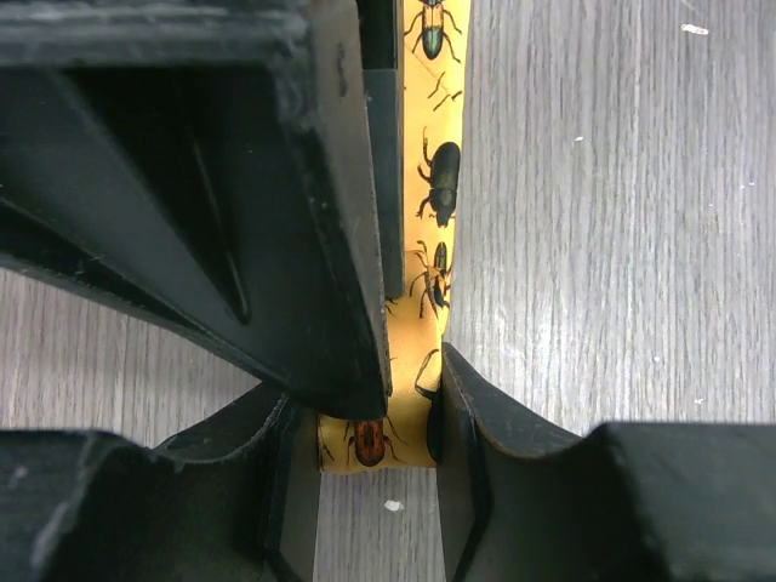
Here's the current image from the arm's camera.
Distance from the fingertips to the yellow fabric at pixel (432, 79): 81 mm.
